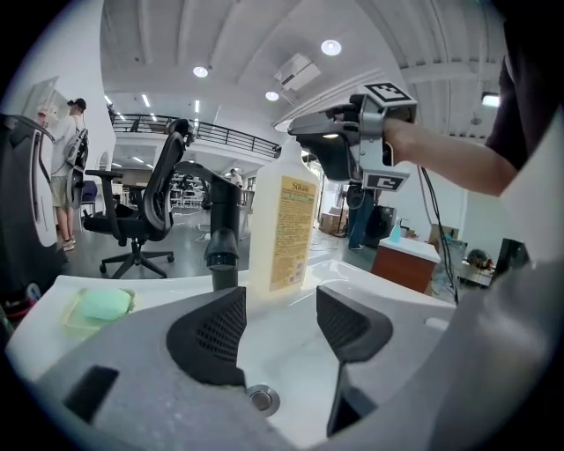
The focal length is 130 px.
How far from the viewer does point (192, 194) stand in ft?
16.35

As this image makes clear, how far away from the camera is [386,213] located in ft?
7.23

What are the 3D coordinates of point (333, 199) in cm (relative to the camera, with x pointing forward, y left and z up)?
(430.2, -174.4, 78.8)

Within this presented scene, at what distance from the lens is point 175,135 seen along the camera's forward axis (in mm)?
594

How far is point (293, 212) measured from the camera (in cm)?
20.7

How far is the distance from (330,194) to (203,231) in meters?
3.99

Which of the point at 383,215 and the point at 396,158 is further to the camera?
the point at 383,215

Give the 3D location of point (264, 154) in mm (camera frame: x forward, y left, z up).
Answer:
(6044, 834, 3326)

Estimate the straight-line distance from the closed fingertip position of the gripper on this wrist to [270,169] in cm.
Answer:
15.7

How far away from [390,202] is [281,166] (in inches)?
141.37

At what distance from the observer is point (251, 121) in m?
5.28

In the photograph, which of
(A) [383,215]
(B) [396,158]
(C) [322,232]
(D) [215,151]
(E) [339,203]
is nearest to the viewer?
(B) [396,158]

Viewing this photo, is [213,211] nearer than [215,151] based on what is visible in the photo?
Yes

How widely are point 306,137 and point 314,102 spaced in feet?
19.74

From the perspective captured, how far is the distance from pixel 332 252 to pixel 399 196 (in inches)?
90.10

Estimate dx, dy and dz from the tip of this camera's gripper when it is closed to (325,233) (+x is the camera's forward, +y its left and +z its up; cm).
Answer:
(306.1, -106.3, -22.1)

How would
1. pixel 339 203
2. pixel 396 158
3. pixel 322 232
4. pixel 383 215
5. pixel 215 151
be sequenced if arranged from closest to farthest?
pixel 396 158, pixel 383 215, pixel 322 232, pixel 339 203, pixel 215 151

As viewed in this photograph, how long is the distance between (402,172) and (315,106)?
20.493 feet

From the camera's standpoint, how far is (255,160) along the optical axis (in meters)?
5.82

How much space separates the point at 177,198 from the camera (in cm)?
462.4

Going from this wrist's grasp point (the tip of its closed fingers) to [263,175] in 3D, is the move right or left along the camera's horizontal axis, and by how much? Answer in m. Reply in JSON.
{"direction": "left", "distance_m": 0.037}

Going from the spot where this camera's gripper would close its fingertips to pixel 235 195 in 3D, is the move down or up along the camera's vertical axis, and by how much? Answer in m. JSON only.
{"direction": "up", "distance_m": 0.090}

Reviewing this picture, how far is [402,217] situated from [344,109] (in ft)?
11.50

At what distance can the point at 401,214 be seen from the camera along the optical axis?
2.44 meters

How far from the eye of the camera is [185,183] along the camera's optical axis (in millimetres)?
4456

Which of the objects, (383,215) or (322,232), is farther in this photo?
(322,232)

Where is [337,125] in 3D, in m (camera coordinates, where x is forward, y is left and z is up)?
(0.152, -0.076, 0.134)
